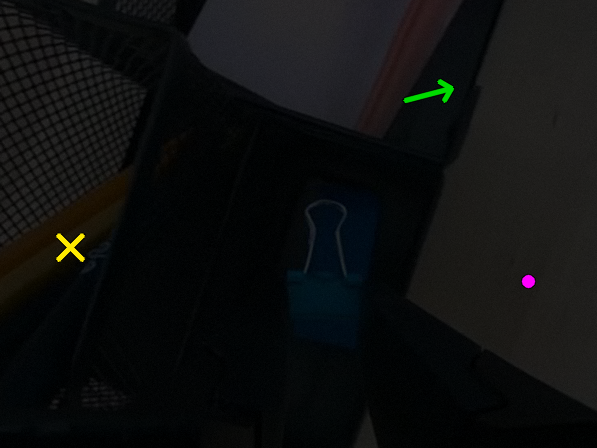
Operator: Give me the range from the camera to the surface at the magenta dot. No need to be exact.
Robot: ~176 mm
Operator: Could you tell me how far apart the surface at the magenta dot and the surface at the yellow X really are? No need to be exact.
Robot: ~140 mm
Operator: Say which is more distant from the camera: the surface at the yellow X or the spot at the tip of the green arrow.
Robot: The spot at the tip of the green arrow
